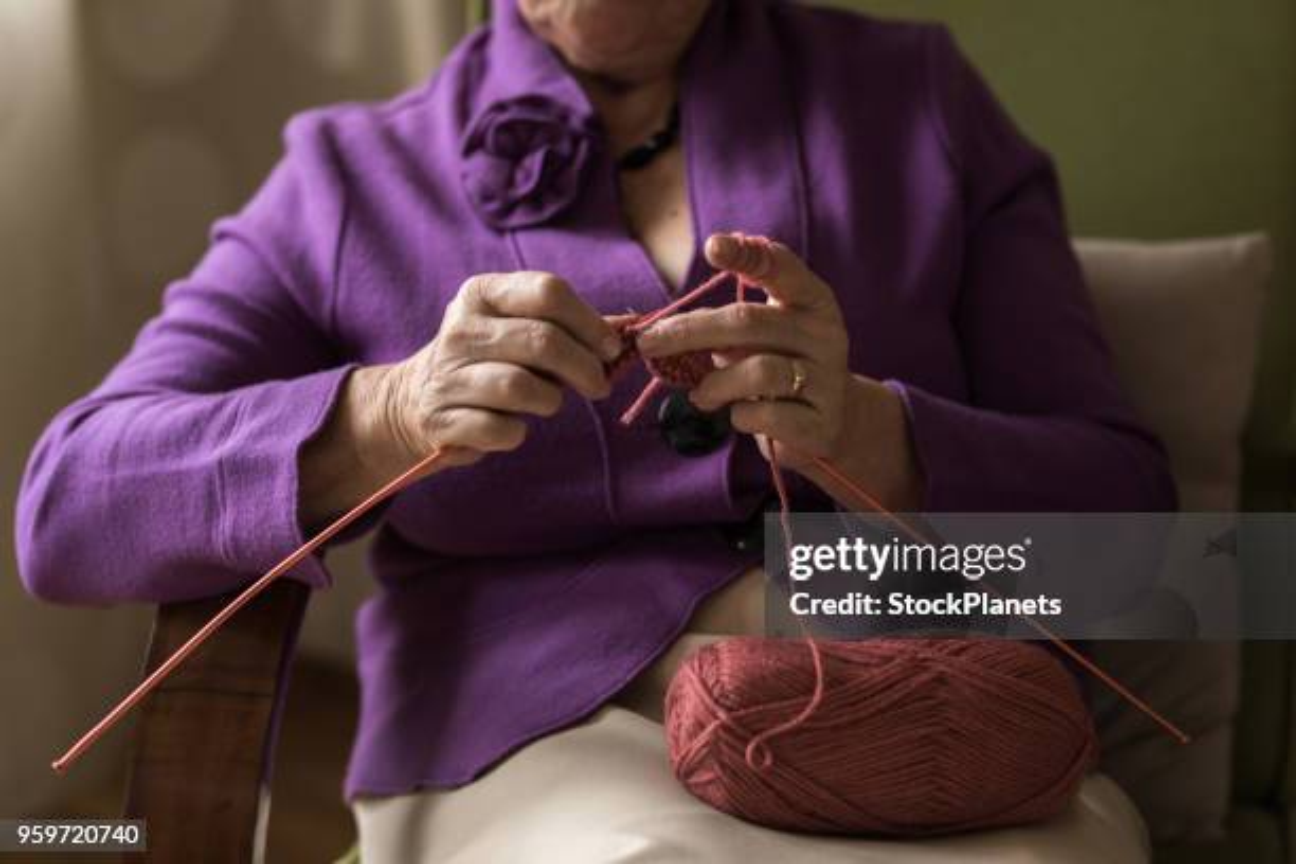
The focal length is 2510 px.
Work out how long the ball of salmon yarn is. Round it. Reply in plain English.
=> About 17cm.
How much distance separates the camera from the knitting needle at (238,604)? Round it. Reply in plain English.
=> I'd say 103cm.
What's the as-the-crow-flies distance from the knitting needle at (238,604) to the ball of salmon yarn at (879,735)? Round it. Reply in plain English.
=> Best guess: 27cm.
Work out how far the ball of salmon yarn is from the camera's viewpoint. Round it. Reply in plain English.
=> 97cm.
